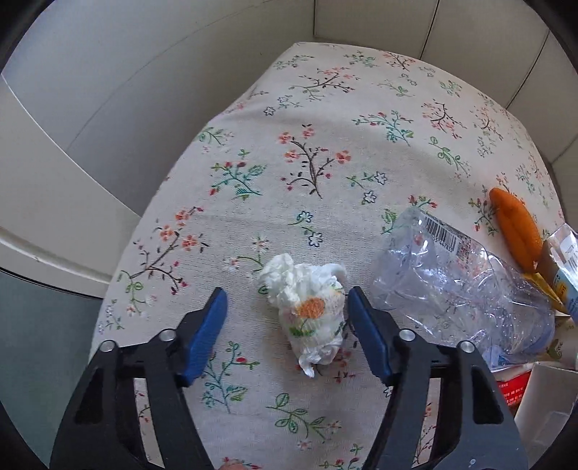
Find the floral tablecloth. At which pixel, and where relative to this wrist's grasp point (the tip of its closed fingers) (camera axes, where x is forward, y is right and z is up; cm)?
(325, 162), offset (1.5, 2.5, 8.5)

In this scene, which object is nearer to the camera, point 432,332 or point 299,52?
point 432,332

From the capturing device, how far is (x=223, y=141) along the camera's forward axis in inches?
6.26

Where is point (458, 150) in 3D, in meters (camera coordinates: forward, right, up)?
(0.142, 0.150, 0.076)

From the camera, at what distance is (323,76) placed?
183 millimetres

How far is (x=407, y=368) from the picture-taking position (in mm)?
56

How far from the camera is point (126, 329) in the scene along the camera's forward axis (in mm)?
112

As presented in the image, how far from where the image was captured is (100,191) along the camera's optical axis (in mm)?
115

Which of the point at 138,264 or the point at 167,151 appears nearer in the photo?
the point at 138,264

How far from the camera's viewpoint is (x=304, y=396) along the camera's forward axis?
0.100 meters

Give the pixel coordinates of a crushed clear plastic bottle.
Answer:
(451, 282)

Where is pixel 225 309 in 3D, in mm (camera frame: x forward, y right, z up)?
(110, -33, -38)

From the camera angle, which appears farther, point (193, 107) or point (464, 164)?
point (193, 107)

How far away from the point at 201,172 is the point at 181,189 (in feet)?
0.063

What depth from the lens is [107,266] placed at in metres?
0.137

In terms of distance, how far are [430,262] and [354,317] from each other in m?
0.046

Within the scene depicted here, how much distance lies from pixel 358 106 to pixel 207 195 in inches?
5.67

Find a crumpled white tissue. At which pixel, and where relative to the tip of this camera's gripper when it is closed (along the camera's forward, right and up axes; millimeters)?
[307,307], offset (-35, 9, 3)

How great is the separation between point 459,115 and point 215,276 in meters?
0.274

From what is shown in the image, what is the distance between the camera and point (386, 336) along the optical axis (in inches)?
2.96
